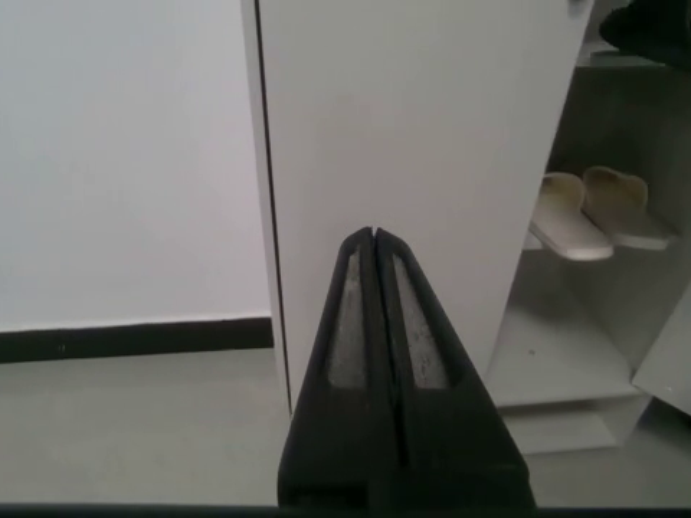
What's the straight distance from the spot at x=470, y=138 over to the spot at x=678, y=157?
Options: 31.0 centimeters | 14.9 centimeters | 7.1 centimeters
31.0 centimeters
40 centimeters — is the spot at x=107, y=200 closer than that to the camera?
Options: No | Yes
No
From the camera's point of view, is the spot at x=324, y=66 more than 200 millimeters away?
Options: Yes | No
Yes
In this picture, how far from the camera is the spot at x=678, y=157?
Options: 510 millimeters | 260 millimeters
510 millimeters
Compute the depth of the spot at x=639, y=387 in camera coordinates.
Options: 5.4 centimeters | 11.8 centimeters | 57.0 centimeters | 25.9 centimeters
57.0 centimeters
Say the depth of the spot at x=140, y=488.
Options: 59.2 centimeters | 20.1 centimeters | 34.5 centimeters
59.2 centimeters
